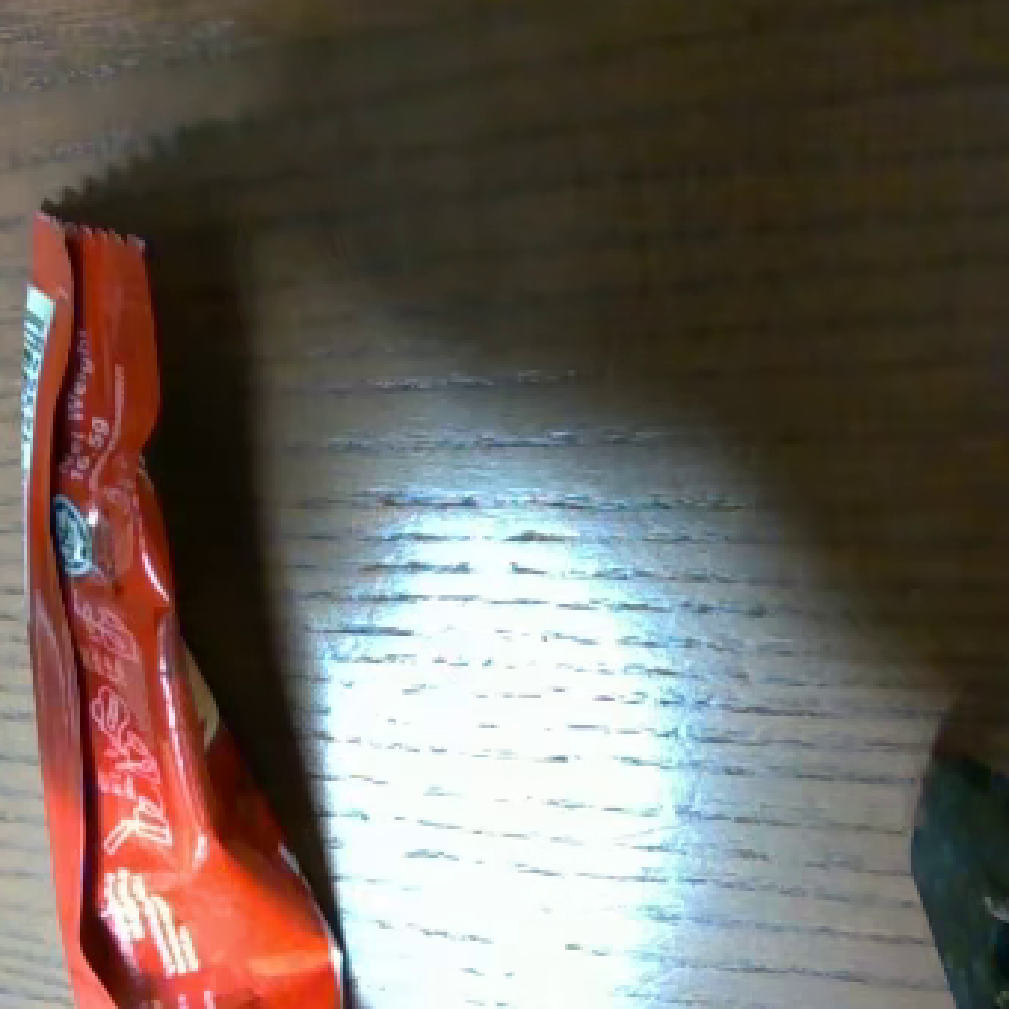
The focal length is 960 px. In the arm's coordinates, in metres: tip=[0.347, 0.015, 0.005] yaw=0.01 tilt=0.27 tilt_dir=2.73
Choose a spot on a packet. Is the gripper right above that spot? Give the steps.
Packet: pixel (196, 936)
Going straight down, the gripper lands at: (449, 757)
Error right in the image: about -0.026 m
Error up in the image: about -0.019 m
Image right, in the arm's axes = (cos(yaw), sin(yaw)) = (cos(0.01), sin(0.01)) = (1.000, 0.010)
Image up, in the arm's axes = (-sin(yaw), cos(yaw)) = (-0.010, 1.000)
Move = error right * image right + error up * image up = -0.026 * (1.000, 0.010) + (-0.019) * (-0.010, 1.000) = (-0.026, -0.019) m
Target = tip + move = (0.347, 0.015) + (-0.026, -0.019) = (0.321, -0.004) m
Distance to move = sqrt((-0.026)^2 + (-0.019)^2) = 0.032 m
Lined up (within 0.02 m)? 0.032 >= 0.02, so no
